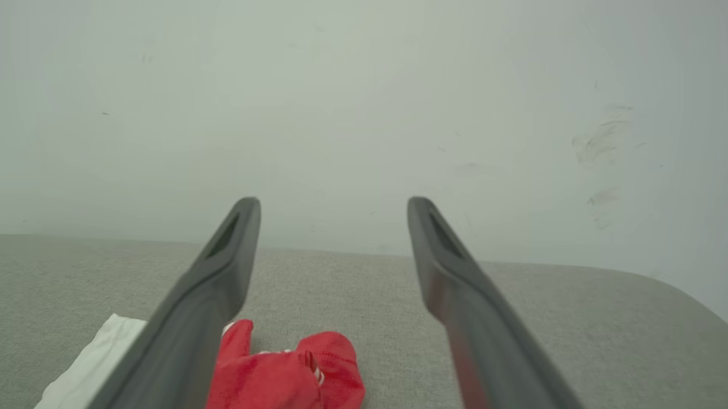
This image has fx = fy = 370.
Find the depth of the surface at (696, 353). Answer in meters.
It's about 0.340 meters away.
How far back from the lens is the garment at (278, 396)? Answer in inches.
The camera is 7.8 inches from the garment at (278, 396).
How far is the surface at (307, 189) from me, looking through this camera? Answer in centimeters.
It's roughly 65.7 centimeters from the lens.
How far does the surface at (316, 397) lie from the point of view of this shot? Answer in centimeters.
20.6 centimeters.
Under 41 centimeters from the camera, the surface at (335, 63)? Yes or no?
No
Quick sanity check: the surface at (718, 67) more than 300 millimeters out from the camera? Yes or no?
Yes
